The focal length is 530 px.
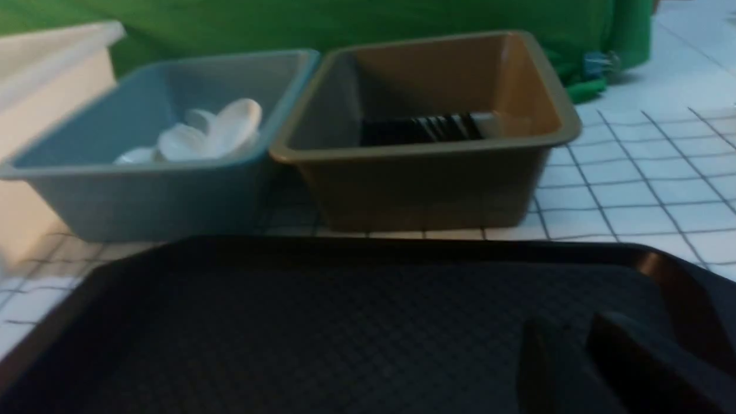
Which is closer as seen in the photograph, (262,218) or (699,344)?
(699,344)

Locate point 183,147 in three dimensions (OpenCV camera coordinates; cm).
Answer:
(-19.1, -6.1, 56.0)

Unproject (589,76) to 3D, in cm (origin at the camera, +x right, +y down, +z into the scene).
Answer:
(26.3, -15.5, 63.6)

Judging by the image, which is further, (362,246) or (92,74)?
(92,74)

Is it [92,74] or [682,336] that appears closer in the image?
[682,336]

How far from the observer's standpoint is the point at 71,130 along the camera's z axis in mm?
510

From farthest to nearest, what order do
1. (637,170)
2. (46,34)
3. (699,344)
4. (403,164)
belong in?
(46,34)
(637,170)
(403,164)
(699,344)

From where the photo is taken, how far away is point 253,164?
16.60 inches

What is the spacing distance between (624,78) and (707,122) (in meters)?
0.158

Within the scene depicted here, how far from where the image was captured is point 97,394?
341 mm

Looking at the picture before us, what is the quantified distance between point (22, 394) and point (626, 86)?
68.7 cm

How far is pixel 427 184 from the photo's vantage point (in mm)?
409

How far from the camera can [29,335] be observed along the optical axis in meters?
0.356

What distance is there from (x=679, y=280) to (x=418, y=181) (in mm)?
186

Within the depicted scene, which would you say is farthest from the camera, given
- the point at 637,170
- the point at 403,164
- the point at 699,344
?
the point at 637,170

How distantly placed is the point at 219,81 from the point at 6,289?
1.084 feet

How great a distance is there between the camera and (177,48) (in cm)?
68.6

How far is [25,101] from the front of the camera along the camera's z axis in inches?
18.94

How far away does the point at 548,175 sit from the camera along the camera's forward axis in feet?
1.685

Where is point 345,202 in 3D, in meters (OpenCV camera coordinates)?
(-0.018, -0.004, 0.434)

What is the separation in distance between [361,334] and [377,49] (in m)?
0.371

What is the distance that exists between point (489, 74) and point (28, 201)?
48.6 centimetres

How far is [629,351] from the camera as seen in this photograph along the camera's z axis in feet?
0.304
